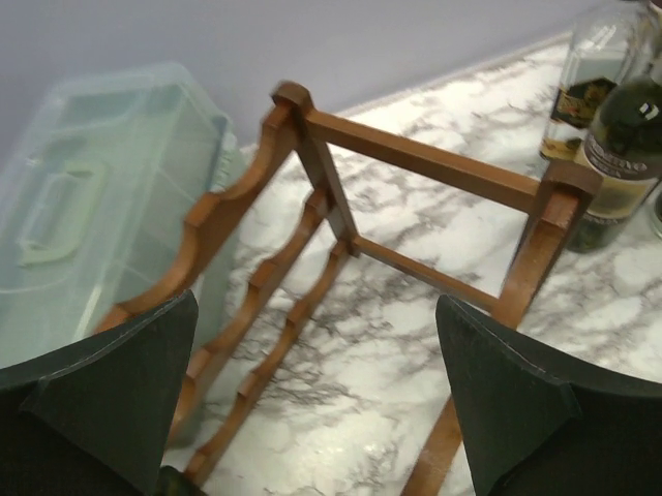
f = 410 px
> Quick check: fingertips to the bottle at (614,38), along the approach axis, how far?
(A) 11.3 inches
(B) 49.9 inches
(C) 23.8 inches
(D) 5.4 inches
(A) 11.3 inches
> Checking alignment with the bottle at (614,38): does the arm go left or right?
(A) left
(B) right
(B) right
